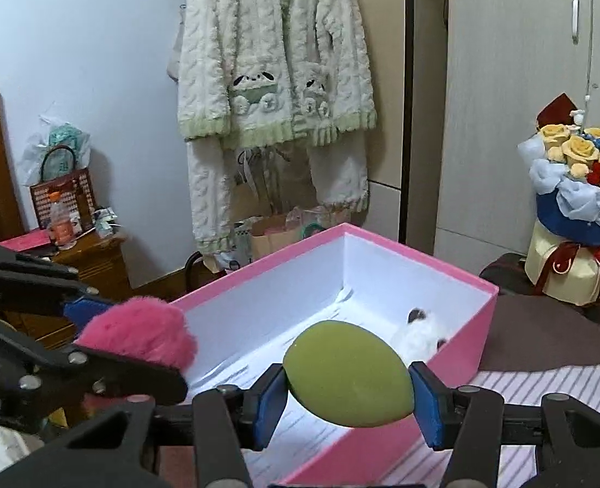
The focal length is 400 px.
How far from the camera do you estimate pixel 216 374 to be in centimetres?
40.8

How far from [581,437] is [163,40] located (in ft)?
5.331

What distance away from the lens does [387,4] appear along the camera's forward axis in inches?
40.56

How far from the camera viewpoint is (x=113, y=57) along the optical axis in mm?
1252

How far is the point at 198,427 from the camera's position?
0.251 feet

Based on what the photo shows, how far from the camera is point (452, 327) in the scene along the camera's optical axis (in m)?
0.396

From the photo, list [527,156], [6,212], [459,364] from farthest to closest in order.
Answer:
1. [6,212]
2. [527,156]
3. [459,364]

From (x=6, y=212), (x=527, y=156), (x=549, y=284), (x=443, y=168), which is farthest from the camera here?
(x=6, y=212)

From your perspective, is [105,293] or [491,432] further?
[105,293]

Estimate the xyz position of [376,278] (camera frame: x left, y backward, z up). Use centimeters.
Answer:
(-9.0, -46.9, -4.0)

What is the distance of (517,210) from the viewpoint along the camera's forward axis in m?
0.899

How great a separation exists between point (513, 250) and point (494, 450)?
101.5 cm

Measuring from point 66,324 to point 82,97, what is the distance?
2.556 ft

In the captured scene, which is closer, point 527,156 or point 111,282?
point 527,156

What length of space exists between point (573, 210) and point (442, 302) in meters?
0.355

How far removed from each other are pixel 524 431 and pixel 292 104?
103.7 cm

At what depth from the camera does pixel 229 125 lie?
3.112 feet

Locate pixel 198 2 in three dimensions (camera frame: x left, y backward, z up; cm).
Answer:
(26.0, -84.0, 58.7)

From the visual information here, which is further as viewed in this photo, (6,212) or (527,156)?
(6,212)

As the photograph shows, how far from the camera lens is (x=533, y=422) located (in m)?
0.074

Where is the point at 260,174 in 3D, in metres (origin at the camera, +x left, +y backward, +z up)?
(0.161, -1.636, 0.281)

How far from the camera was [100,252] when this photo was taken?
1125mm

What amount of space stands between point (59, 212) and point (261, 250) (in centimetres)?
65.0
